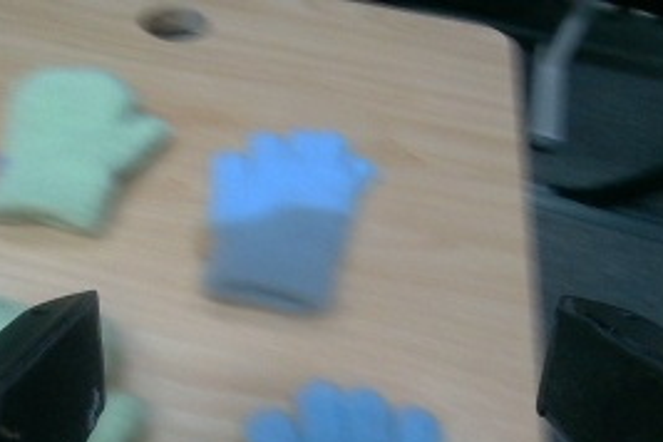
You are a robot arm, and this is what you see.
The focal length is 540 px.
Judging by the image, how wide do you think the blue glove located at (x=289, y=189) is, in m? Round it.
I'd estimate 0.07 m.
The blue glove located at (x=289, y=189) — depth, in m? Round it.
It's roughly 0.27 m from the lens.
